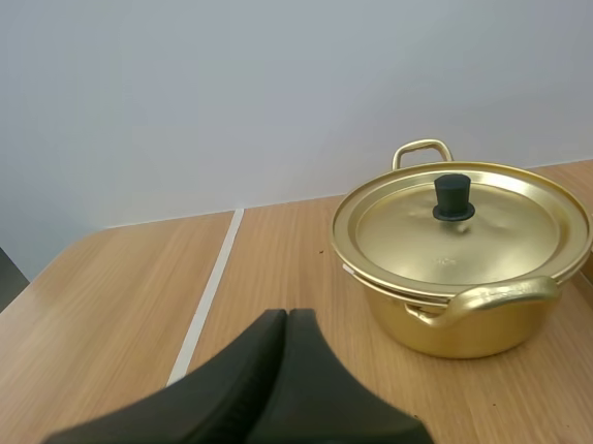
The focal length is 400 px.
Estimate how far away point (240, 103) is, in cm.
43.8
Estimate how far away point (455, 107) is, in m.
0.44
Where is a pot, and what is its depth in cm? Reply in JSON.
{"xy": [462, 251], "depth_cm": 24.6}
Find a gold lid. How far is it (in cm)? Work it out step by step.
Location: (529, 228)
Opposite edges: (350, 193), (576, 270)
Apparent size = sqrt((576 - 350)^2 + (270 - 193)^2) = 239 px
Physical size: about 16.8 cm
Depth = focal length * physical size / apparent size = 400 * 16.8 / 239 = 28.1 cm
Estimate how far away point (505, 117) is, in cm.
44.4
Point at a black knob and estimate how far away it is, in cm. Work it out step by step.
Location: (453, 187)
Opposite edges: (454, 173), (454, 220)
Apparent size = 220 - 173 = 47 px
Physical size: about 3.1 cm
Depth = focal length * physical size / apparent size = 400 * 3.1 / 47 = 26.4 cm
